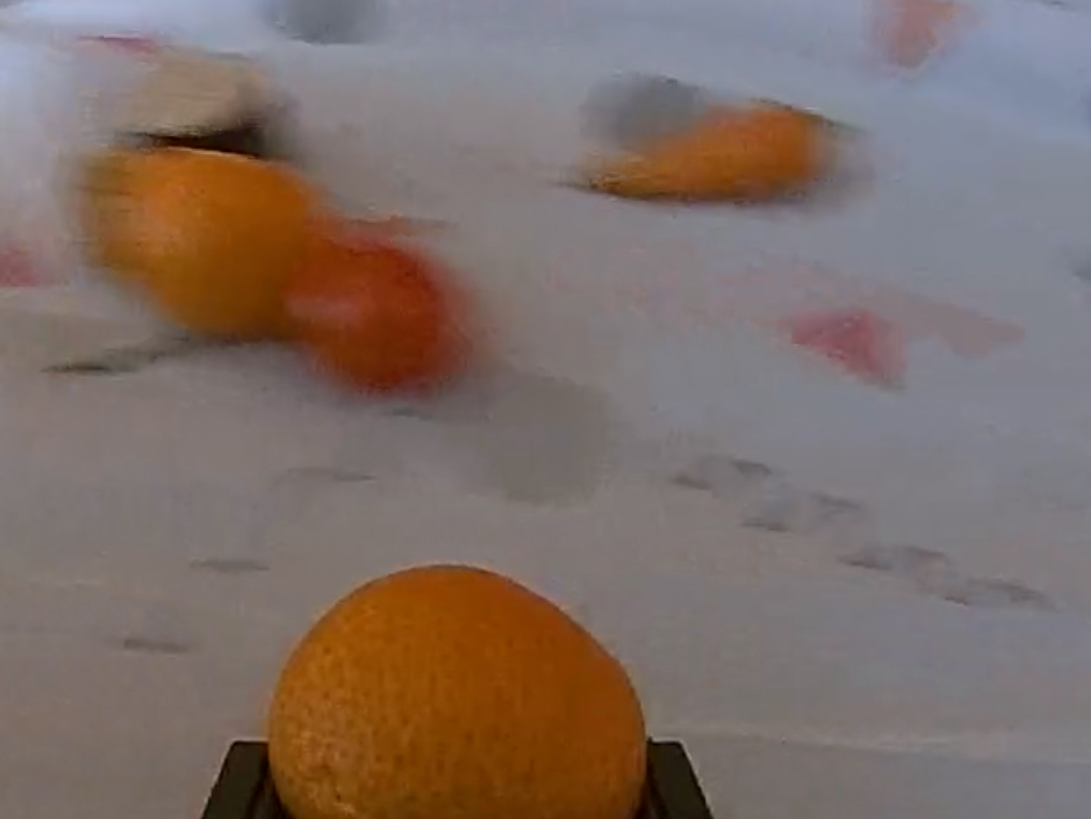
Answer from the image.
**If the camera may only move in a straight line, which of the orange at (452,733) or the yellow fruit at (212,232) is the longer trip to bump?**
the yellow fruit

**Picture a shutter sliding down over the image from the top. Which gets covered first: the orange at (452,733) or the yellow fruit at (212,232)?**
the yellow fruit

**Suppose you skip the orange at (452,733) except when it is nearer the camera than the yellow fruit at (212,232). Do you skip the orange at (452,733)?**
no

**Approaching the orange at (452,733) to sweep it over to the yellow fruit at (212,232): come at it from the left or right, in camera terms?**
right

